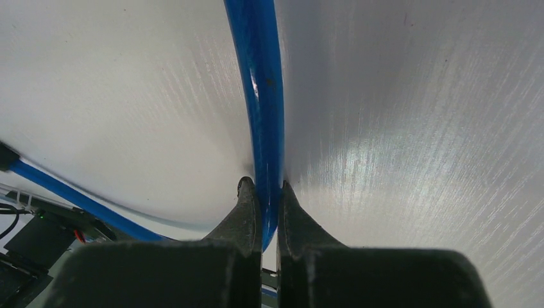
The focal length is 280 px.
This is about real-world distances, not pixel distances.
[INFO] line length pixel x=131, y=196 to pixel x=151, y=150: 101 mm
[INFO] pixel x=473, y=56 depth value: 72 mm
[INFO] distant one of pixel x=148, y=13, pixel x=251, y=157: Pixel x=251, y=157
